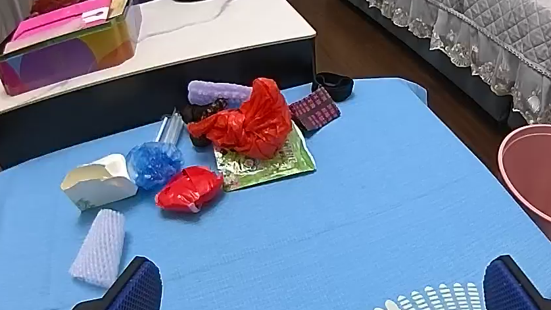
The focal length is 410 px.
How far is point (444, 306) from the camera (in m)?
0.360
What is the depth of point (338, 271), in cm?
39.9
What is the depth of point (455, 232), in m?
0.433
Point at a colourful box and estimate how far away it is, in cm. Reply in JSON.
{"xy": [66, 55], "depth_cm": 52.2}
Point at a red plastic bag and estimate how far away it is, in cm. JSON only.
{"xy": [256, 129], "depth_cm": 48.0}
